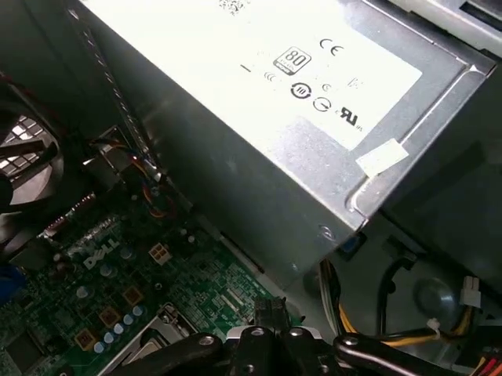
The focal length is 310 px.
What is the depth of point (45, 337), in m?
0.194
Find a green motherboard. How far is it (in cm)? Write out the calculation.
Pixel: (128, 262)
Endpoints: (94, 198), (135, 335)
Size in the image = sqrt((135 - 94)^2 + (335 - 198)^2) = 143 px
Actual size ≈ 10.3 cm
Distance = focal length * actual size / size in the image = 310 * 10.3 / 143 = 22.3 cm
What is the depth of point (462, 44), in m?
0.109
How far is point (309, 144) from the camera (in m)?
0.092
